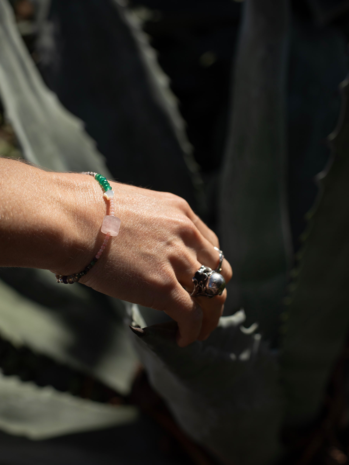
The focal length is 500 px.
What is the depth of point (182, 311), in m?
0.309
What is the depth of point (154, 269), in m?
0.304
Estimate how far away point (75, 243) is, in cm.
28.6
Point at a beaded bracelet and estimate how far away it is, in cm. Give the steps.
Position in the image: (105, 229)
Endpoints: (77, 282), (111, 186)
Apparent size = sqrt((111 - 77)^2 + (282 - 186)^2) = 102 px
Physical size ≈ 6.0 cm
Distance = focal length * physical size / apparent size = 500 * 6.0 / 102 = 29.4 cm
